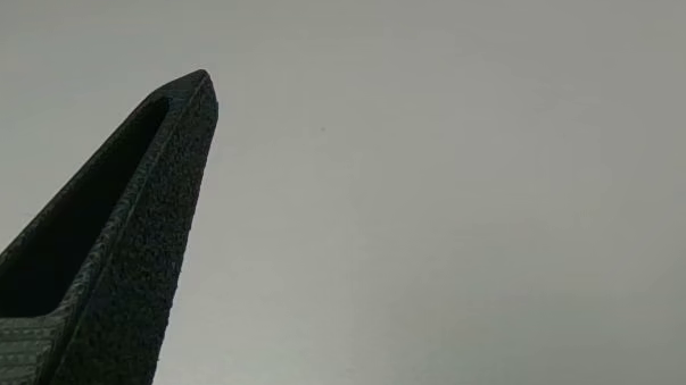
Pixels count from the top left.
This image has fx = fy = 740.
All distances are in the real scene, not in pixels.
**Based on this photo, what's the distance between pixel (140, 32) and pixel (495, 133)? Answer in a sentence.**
It's about 205 mm.

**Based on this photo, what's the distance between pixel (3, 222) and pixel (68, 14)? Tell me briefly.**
About 158 mm apart.

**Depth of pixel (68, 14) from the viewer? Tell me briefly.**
424 mm from the camera.

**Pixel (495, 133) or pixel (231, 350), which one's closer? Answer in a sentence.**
Pixel (231, 350) is in front.

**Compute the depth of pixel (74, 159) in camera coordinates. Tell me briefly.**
About 333 mm from the camera.

